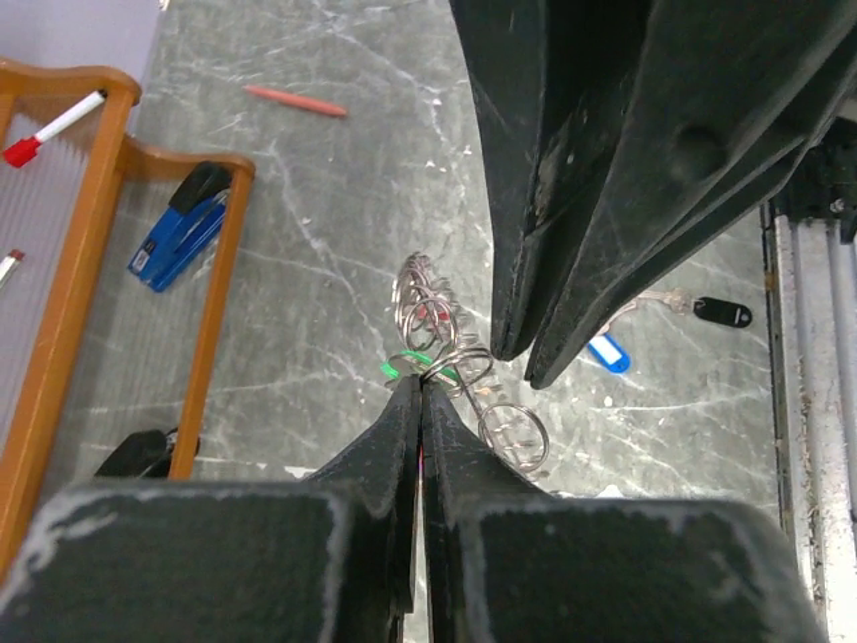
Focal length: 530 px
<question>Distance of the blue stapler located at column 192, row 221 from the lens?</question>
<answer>55.7 centimeters</answer>
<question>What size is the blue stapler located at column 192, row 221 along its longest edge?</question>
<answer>14.9 centimeters</answer>
